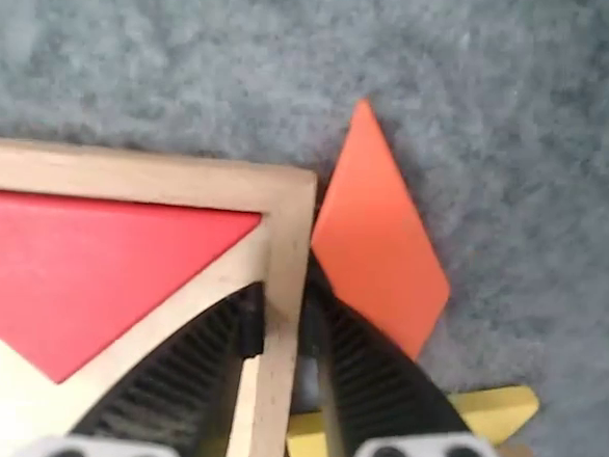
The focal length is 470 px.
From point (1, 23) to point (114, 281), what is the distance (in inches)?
2.43

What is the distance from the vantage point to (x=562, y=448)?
0.14 metres

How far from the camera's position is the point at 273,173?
0.352ft

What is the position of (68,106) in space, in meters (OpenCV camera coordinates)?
(-0.053, -0.028, 0.105)

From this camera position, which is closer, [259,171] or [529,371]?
[259,171]

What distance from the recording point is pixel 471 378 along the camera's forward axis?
5.27 inches

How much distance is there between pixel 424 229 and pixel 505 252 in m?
0.02

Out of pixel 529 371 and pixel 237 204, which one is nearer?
pixel 237 204

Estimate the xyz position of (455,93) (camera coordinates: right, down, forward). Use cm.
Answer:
(3.4, -3.0, 10.7)

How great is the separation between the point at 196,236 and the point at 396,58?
6.0cm

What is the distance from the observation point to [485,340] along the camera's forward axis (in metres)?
0.13

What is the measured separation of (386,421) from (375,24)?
8.0 cm

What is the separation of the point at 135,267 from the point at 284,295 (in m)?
0.04

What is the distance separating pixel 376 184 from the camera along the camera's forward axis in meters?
0.11

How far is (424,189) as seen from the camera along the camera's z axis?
115mm

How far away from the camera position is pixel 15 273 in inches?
4.38

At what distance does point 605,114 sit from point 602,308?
0.171 feet

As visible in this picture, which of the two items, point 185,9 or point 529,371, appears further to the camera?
point 529,371

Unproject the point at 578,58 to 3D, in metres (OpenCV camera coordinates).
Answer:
(0.061, -0.038, 0.105)

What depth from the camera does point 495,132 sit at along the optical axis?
0.363 feet

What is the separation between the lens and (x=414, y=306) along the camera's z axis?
0.398 feet
